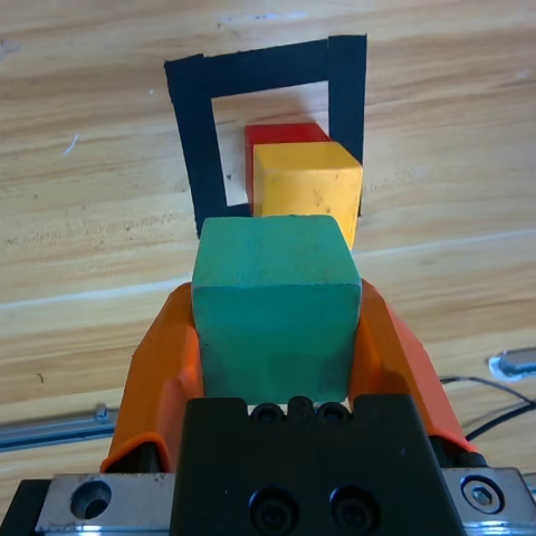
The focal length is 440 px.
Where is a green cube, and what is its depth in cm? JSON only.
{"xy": [275, 309], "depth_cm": 11.2}
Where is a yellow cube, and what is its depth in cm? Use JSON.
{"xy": [308, 188], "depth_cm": 17.7}
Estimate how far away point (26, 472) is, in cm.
38.8
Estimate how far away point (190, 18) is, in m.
0.210
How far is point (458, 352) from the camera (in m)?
0.351
